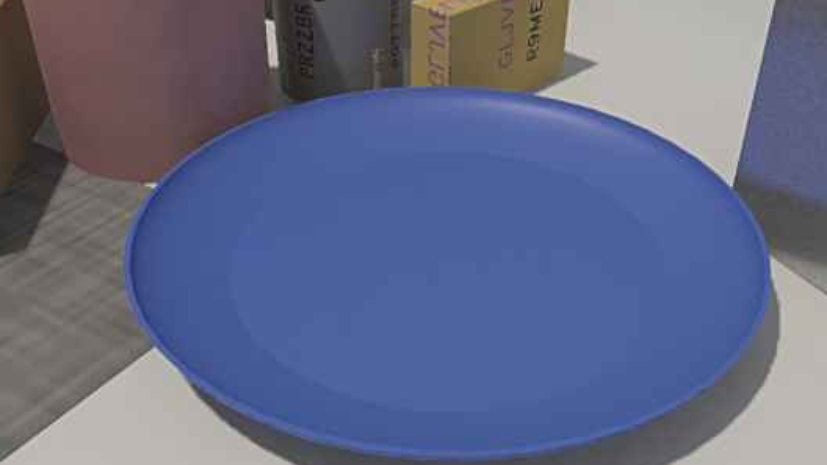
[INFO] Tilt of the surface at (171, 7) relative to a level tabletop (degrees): 90
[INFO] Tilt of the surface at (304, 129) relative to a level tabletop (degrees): 31
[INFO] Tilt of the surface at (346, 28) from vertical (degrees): 0
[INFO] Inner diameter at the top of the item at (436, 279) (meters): 0.19
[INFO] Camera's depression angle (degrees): 34
